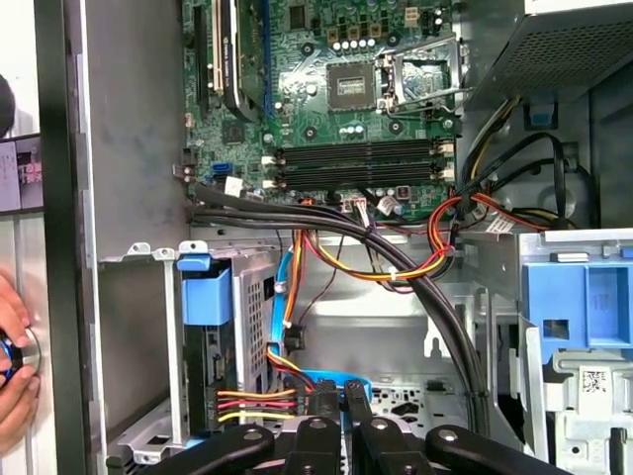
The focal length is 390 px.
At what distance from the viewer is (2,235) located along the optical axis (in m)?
0.429

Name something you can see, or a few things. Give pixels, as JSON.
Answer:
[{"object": "blue data cable", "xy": [334, 381]}]

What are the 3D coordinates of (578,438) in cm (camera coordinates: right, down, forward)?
(12.6, 9.4, 18.6)

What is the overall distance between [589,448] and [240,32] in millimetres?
333

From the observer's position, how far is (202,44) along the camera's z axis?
35.8cm

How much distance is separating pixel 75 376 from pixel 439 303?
216 millimetres

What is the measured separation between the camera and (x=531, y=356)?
0.155 m

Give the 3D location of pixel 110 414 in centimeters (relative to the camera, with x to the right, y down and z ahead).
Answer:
(-13.4, 11.1, 25.1)

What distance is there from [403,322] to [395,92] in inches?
7.93

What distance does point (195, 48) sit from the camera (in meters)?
0.359

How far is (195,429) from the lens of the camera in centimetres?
22.7

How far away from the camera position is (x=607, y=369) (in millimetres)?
181

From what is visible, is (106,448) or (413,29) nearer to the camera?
(106,448)

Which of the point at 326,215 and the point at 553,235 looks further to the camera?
the point at 326,215

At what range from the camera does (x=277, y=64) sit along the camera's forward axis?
35.4cm

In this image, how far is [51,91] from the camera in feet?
0.705

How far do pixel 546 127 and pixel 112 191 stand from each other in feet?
1.134

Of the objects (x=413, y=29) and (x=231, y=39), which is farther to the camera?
(x=413, y=29)
